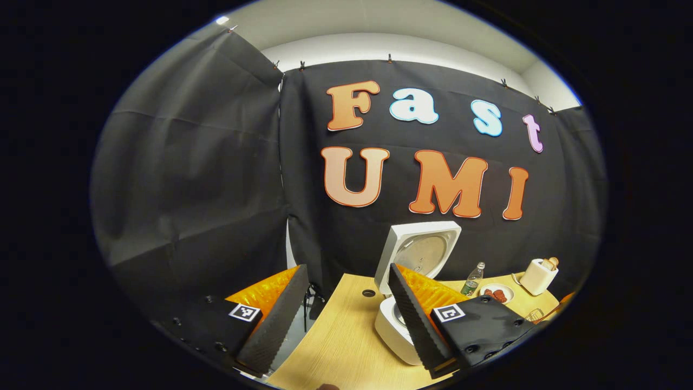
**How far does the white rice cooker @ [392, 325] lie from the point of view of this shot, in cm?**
About 27.8 cm.

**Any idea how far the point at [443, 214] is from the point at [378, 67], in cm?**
About 90.3 cm.

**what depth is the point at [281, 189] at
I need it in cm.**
About 85.3 cm.

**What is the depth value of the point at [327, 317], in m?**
About 0.448 m.

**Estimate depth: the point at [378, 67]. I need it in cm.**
About 66.0 cm.

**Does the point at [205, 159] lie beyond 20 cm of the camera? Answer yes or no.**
Yes.

